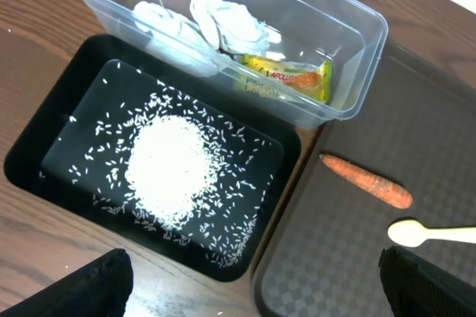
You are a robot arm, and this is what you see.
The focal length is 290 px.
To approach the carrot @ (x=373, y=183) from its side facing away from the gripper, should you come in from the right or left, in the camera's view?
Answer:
right
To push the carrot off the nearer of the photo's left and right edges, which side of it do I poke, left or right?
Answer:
left
